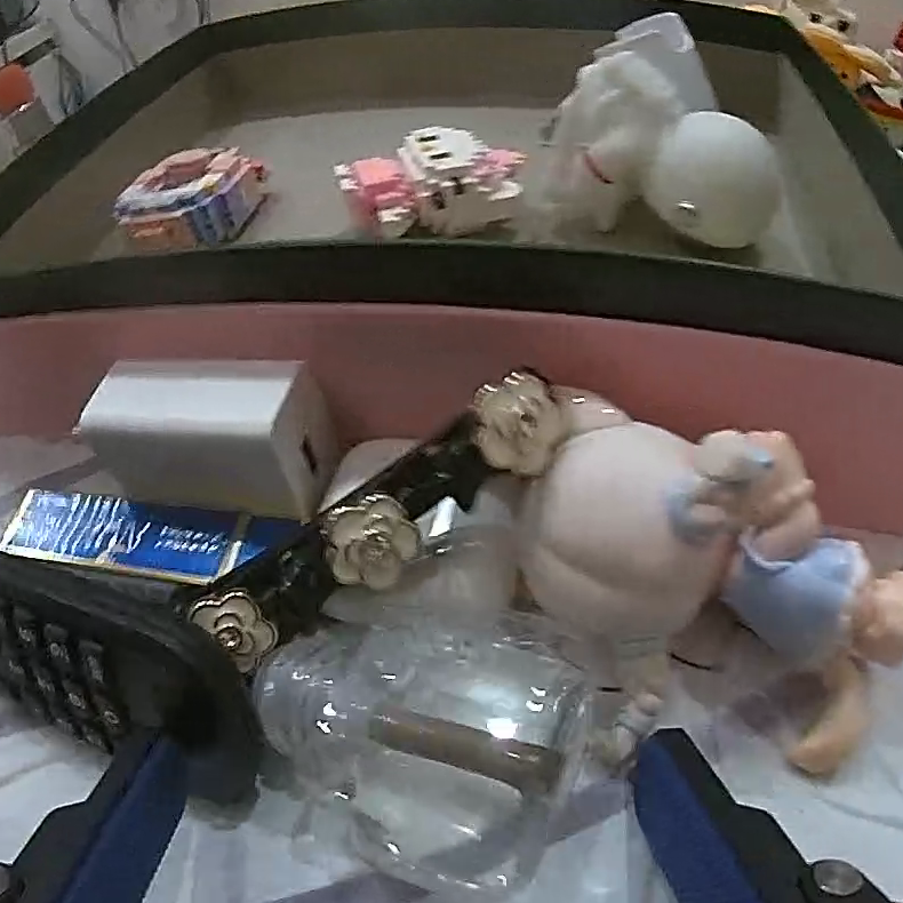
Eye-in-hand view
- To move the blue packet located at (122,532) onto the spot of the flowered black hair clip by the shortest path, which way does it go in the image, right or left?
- right
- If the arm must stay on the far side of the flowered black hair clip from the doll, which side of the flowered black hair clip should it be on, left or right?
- left
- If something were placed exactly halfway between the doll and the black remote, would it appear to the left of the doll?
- yes
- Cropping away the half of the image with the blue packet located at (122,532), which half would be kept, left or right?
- right
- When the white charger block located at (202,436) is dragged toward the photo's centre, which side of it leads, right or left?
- right
